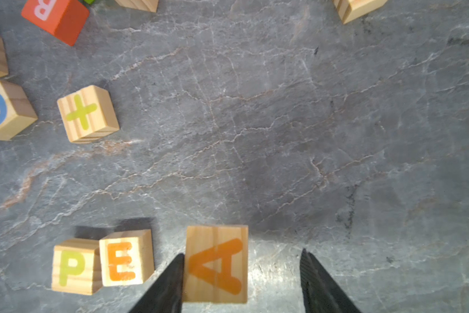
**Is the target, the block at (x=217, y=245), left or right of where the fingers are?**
Left

